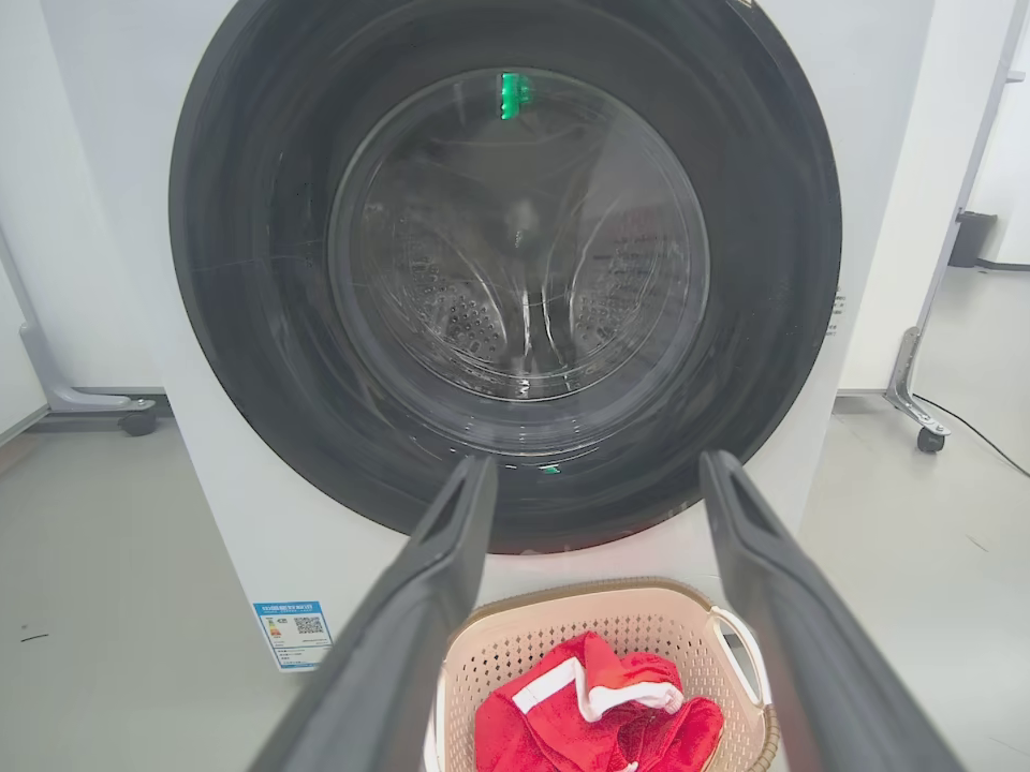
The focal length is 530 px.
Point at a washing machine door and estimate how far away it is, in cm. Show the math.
Location: (245, 321)
Endpoints: (177, 277), (836, 277)
Apparent size = 836 - 177 = 659 px
Actual size: about 38.1 cm
Depth = focal length * actual size / apparent size = 530 * 38.1 / 659 = 30.6 cm
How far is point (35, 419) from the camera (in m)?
0.835
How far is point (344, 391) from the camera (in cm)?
34.5
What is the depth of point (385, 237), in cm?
34.4
